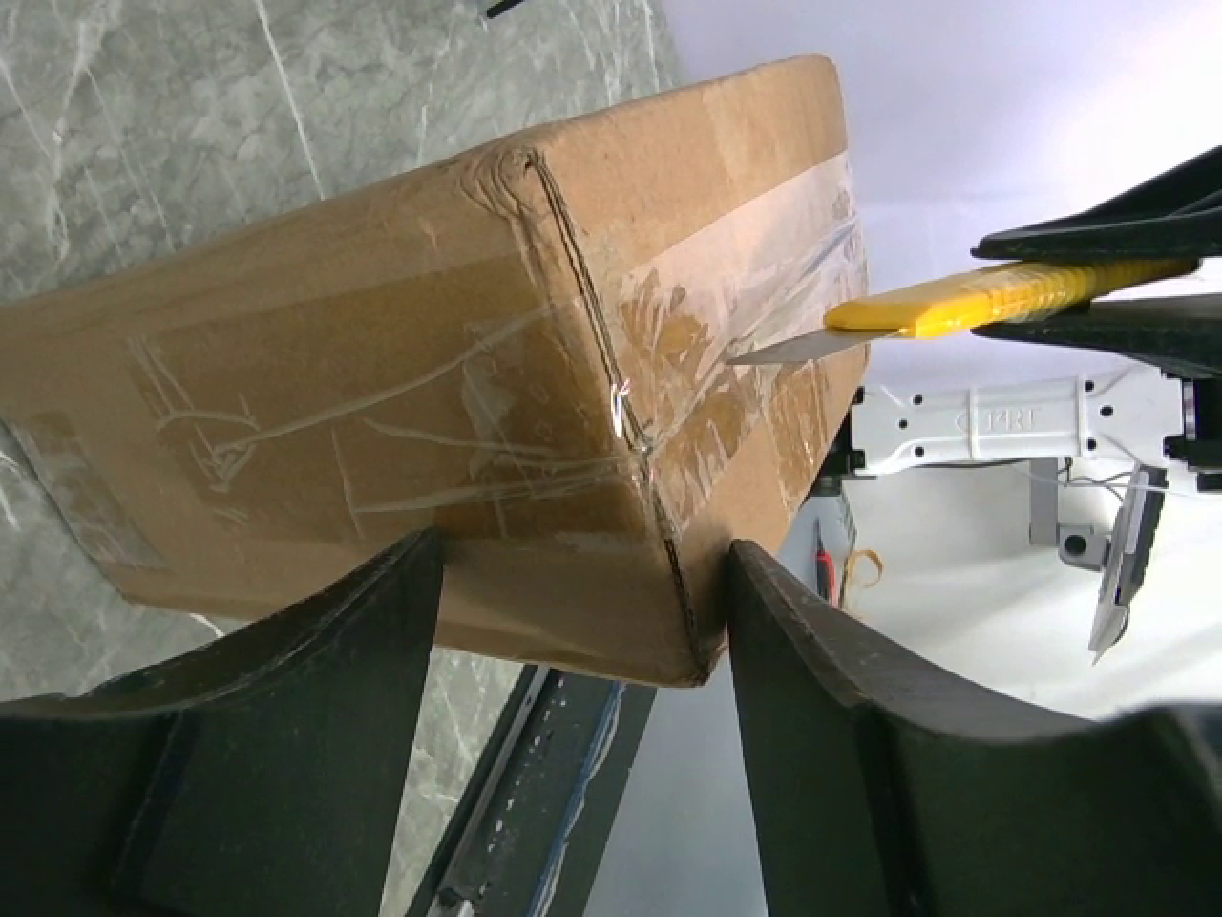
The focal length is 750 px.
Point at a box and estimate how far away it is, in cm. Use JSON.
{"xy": [478, 344], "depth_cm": 12.0}
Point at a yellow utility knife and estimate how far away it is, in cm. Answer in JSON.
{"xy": [969, 300], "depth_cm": 15.6}
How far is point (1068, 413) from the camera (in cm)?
45.6
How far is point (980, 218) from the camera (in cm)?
71.2
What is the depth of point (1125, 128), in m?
0.616
